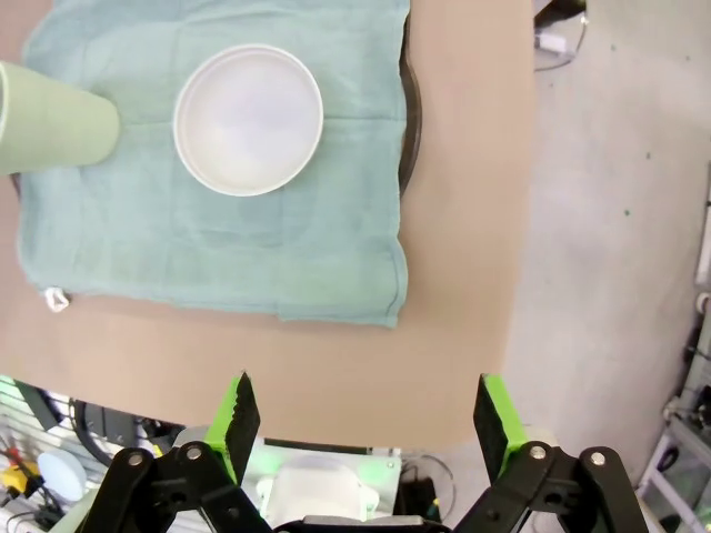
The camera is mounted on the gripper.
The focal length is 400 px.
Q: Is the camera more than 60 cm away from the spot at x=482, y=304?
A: no
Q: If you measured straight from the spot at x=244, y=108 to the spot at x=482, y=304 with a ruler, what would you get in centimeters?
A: 27.0
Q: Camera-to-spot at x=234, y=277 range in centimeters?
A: 34.1
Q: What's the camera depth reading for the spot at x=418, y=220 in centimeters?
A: 34.0
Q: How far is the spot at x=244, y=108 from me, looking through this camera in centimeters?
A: 30.7
